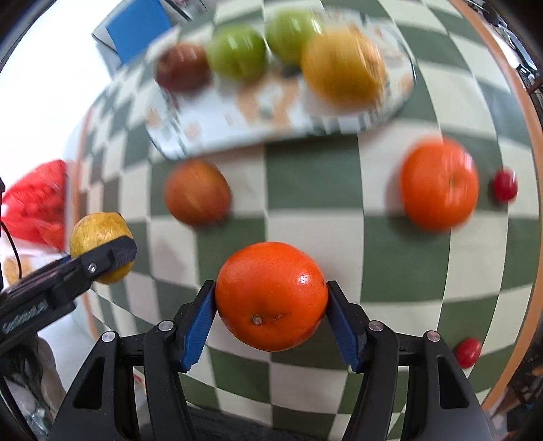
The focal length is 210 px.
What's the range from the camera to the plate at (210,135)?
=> 180 mm
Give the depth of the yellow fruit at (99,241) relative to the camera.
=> 103 mm
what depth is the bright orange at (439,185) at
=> 90 mm
